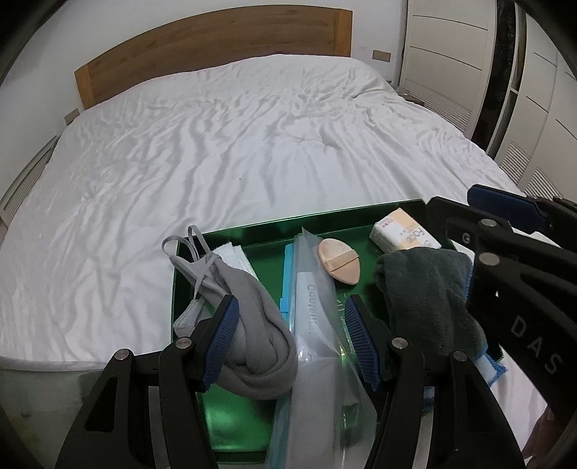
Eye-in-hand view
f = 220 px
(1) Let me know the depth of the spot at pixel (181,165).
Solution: 0.350 m
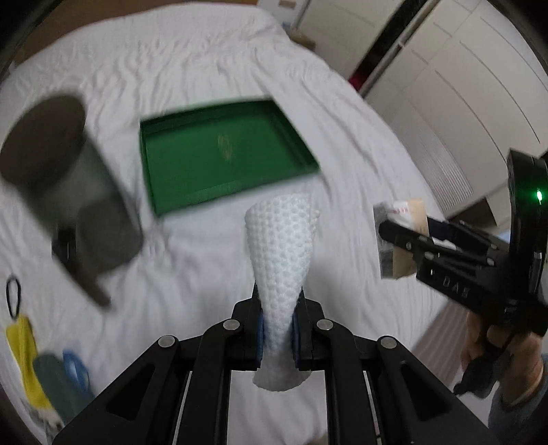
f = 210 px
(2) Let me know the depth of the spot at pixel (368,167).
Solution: 0.468 m
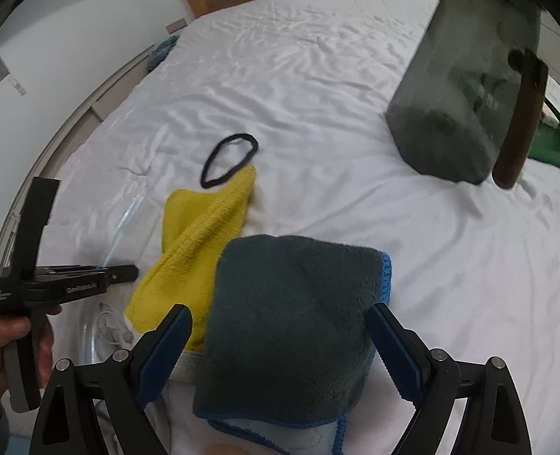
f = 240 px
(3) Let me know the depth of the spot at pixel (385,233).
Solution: 0.171 m
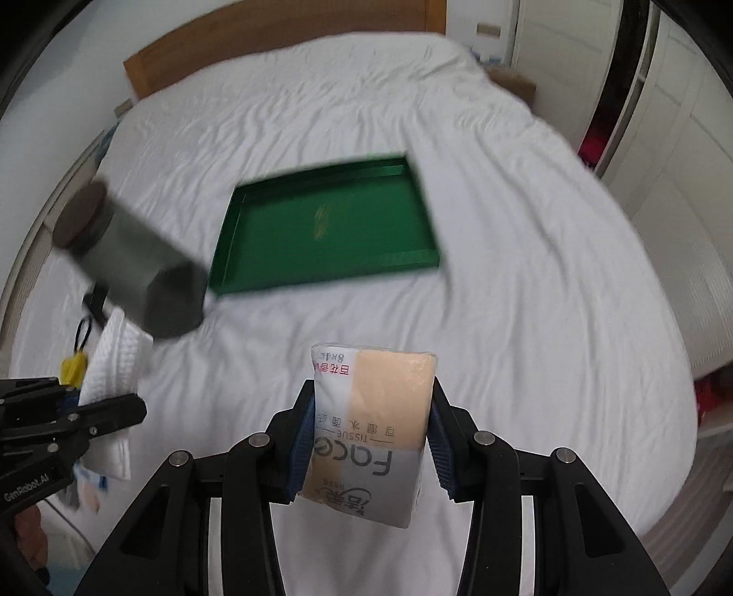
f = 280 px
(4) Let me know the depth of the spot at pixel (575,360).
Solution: 0.303 m
